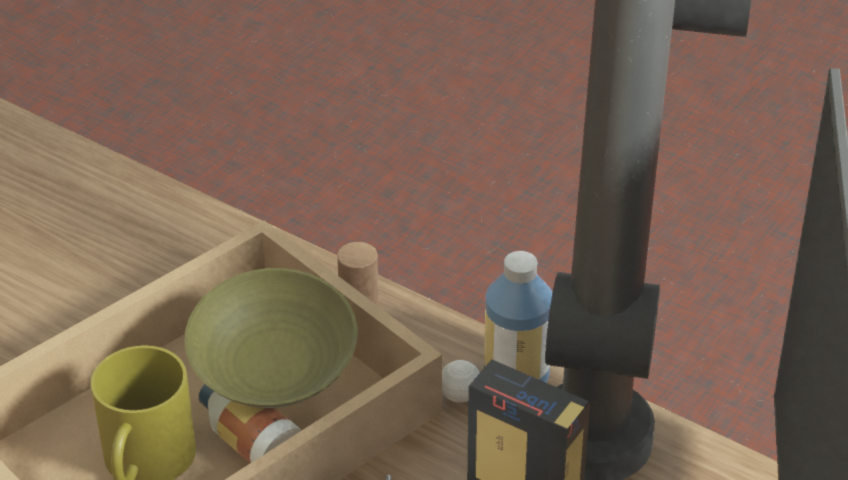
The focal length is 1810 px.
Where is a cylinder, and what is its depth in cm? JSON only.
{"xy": [359, 268], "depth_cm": 176.2}
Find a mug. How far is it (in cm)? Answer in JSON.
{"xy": [145, 432], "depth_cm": 158.2}
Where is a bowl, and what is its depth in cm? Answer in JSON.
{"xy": [271, 337], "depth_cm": 168.5}
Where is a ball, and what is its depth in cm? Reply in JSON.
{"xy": [458, 380], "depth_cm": 168.2}
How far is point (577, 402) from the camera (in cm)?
146.8
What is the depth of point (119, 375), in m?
1.637
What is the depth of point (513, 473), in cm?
151.8
